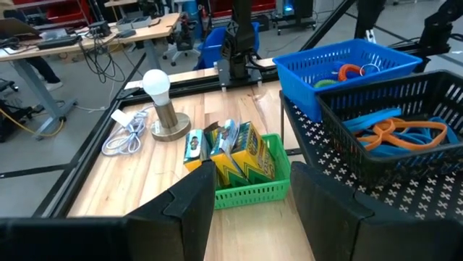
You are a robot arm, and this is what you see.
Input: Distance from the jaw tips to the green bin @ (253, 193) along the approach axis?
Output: 8.3 inches
